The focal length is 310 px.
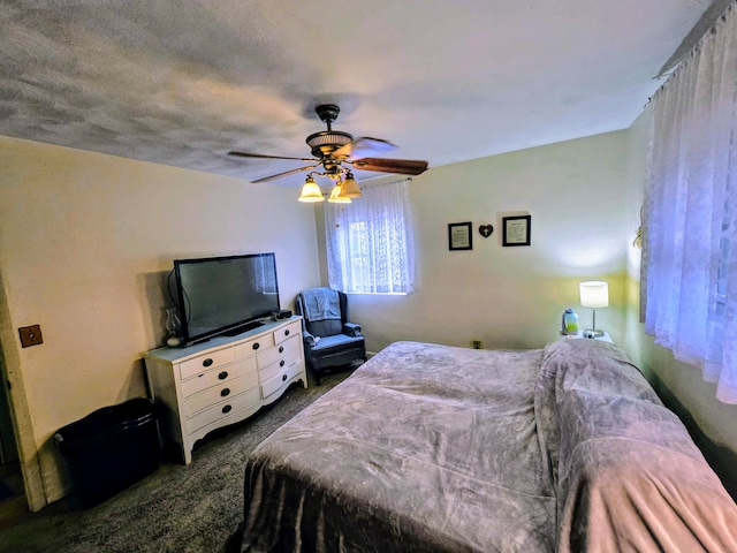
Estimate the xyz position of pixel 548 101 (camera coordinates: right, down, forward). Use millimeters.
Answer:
(1146, -1110, 1957)

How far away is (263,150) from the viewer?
250 cm

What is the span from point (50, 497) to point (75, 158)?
2.36 metres

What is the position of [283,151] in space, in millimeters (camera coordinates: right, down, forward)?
(-706, -1042, 2566)

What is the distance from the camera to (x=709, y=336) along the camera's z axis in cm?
118

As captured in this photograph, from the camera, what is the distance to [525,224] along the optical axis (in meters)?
3.16

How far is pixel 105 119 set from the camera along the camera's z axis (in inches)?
71.0

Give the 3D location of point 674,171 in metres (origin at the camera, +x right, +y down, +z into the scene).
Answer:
(1.50, -0.52, 1.51)

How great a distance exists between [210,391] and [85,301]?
1.14m

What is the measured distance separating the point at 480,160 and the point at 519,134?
2.35 feet

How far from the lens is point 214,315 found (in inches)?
113

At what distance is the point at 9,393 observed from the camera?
2.03 m

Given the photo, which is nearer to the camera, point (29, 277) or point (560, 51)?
point (560, 51)

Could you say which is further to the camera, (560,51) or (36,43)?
(560,51)

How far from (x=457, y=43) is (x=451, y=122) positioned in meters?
0.95

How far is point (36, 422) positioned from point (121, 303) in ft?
2.95

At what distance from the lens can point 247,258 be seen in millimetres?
3232

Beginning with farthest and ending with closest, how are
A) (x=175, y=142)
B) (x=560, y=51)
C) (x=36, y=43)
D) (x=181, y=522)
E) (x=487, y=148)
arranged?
(x=487, y=148)
(x=175, y=142)
(x=181, y=522)
(x=560, y=51)
(x=36, y=43)

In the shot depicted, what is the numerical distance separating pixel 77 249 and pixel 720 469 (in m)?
3.82

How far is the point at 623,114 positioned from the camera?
7.52ft

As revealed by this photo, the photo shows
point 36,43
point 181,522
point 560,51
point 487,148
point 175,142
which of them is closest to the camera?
point 36,43

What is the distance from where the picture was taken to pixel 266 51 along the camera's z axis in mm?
1275
